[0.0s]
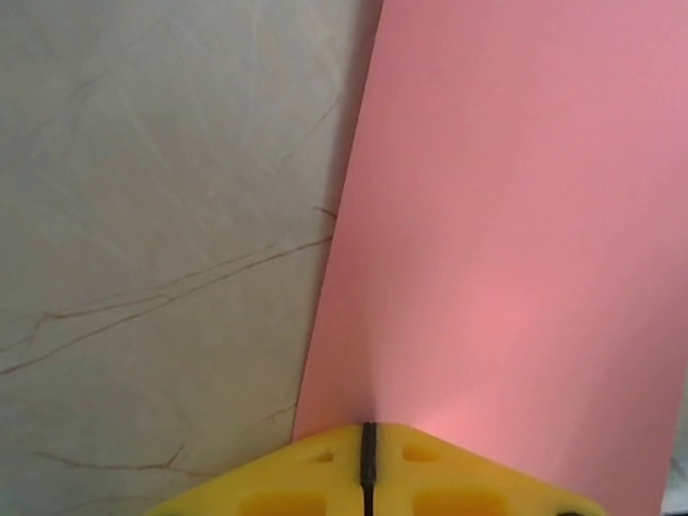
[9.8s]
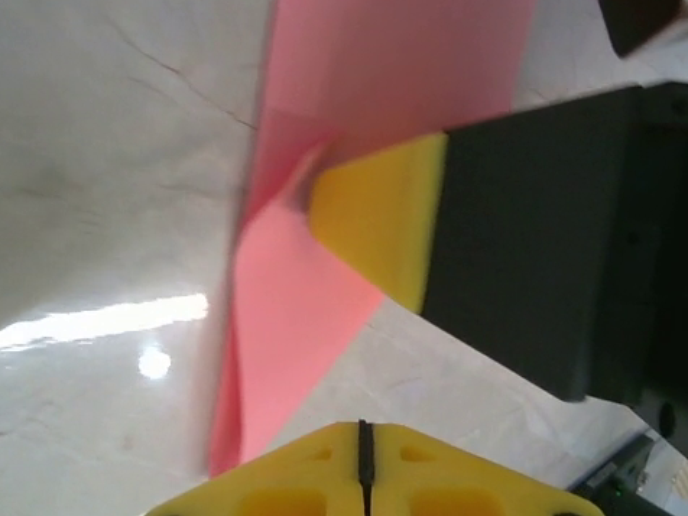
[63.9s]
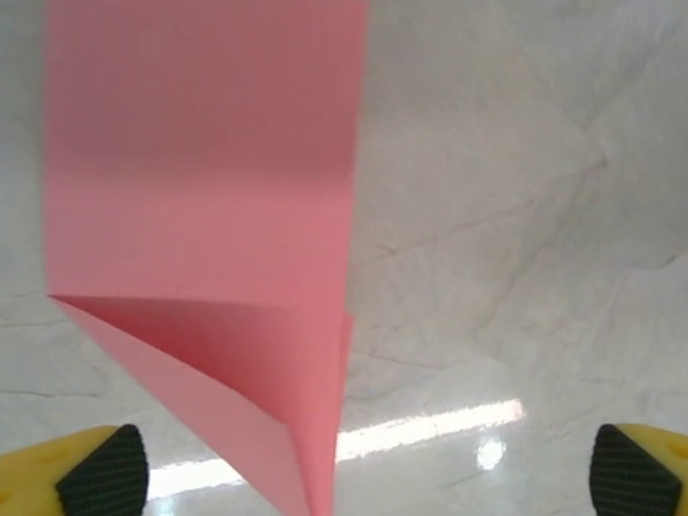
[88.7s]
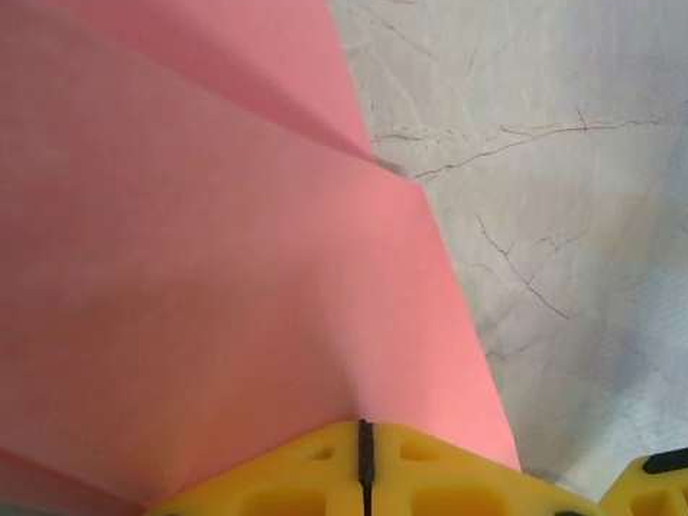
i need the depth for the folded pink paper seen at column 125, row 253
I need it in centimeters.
Approx. 6.1 centimetres
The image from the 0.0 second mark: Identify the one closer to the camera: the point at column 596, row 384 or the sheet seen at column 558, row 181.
The sheet seen at column 558, row 181
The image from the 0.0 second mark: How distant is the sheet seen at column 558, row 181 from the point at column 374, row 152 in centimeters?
Approx. 3.9 centimetres
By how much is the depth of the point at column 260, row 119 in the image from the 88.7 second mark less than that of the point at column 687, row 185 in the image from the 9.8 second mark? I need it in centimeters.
3.7 centimetres
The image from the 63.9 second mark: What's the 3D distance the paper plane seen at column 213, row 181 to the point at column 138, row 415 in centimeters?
Approx. 8.6 centimetres
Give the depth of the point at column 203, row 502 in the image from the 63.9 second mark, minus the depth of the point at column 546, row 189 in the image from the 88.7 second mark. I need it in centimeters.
8.5 centimetres
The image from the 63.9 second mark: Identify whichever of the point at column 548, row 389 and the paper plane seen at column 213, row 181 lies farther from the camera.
The point at column 548, row 389
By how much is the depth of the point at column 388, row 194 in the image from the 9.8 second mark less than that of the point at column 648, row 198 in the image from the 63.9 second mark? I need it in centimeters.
12.0 centimetres
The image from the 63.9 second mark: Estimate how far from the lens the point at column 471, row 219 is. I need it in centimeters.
Approx. 21.8 centimetres
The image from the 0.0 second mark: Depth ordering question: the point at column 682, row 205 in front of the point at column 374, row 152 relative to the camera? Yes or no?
No
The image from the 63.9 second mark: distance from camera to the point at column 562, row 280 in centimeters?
Approx. 23.1 centimetres
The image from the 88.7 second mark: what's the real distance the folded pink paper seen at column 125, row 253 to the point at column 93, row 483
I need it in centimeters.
Approx. 2.6 centimetres
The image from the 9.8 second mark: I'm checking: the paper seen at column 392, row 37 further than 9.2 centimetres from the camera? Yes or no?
Yes
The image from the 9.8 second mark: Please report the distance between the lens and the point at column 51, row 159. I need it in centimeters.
Approx. 9.9 centimetres
